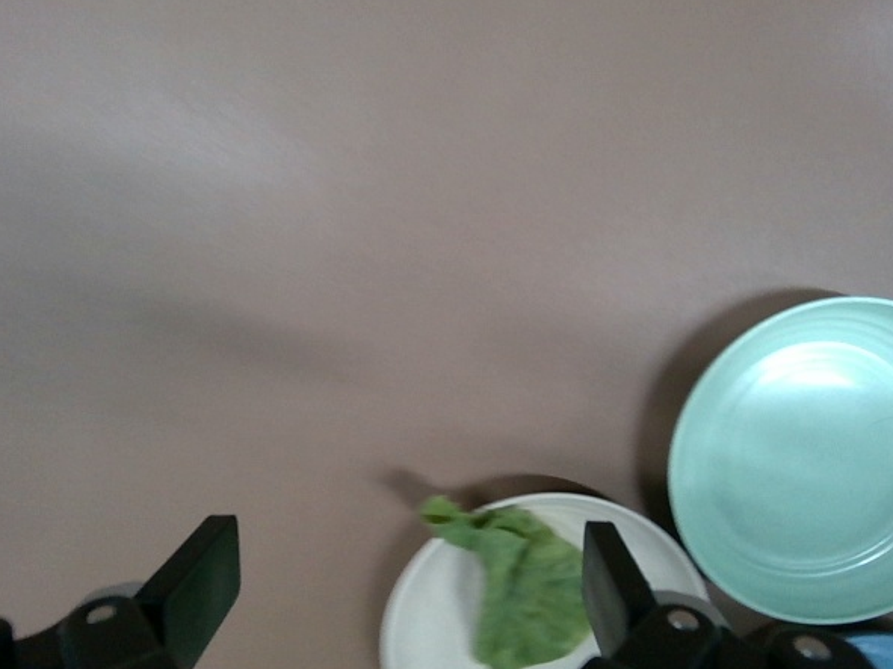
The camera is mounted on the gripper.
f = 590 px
Sideways distance, fingertips to the blue plate seen at (798,458)?
Answer:
8.8 inches right.
Relative to my fingertips, how far to the side is the lettuce leaf?
Answer:
2.4 inches right.
Along the gripper's forward direction, how far do the fingertips have left to the lettuce leaf?
Answer:
7.3 inches.
With 10 inches more along my pointing direction, would I still be short of the blue plate seen at (798,458)?
Answer:
No.
In the wrist camera image, does the gripper need to move up or down to point straight at the lettuce leaf?
Answer:
Down.
